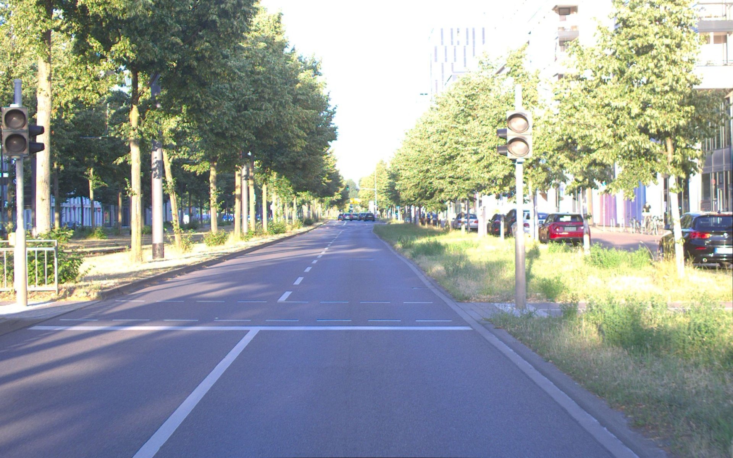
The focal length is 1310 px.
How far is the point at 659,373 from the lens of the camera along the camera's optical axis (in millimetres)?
11407

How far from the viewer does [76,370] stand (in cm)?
1267

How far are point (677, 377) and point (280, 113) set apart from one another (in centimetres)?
4212

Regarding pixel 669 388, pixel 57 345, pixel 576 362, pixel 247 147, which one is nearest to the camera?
pixel 669 388

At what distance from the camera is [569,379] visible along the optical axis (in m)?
11.6

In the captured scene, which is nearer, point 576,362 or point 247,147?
point 576,362

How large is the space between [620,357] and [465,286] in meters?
12.7

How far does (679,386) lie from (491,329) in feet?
22.9

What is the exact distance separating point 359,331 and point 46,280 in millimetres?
8827

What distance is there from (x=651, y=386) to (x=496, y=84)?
53.4 meters

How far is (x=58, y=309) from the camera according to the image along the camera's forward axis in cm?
2028

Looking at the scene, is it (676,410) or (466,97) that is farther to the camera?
(466,97)

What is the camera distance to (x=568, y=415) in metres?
9.87

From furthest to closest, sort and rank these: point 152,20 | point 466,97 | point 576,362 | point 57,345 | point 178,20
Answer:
point 466,97, point 178,20, point 152,20, point 57,345, point 576,362

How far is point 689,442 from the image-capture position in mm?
8126

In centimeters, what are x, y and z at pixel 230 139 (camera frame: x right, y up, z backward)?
(-540, 339, -5264)

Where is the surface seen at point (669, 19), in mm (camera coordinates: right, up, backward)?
(5715, 3810, -24455)

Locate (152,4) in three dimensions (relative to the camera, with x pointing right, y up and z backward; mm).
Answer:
(-3573, 3710, -22149)

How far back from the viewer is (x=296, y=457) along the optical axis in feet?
26.7

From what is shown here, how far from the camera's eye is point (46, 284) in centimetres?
2372

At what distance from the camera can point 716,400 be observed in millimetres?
9753

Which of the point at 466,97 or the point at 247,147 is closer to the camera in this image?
the point at 247,147

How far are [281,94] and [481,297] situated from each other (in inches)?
1257
